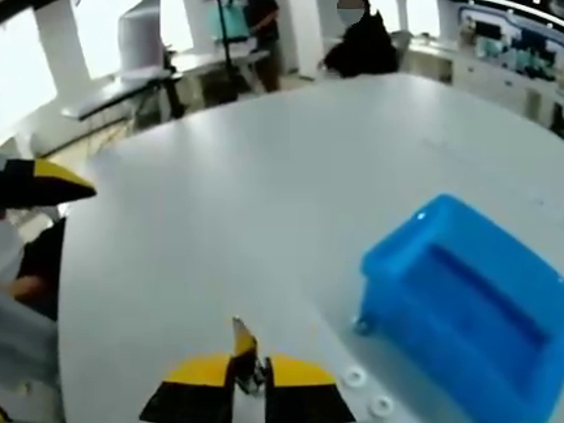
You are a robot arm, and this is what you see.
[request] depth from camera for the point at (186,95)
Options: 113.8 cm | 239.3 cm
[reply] 239.3 cm
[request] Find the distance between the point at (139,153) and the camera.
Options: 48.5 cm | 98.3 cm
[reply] 48.5 cm
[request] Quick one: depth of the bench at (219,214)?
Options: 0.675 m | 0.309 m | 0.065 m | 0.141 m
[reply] 0.309 m
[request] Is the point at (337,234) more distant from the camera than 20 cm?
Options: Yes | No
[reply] Yes
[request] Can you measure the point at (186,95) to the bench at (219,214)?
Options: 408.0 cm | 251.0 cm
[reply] 251.0 cm
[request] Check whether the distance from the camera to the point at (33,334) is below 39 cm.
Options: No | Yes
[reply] Yes
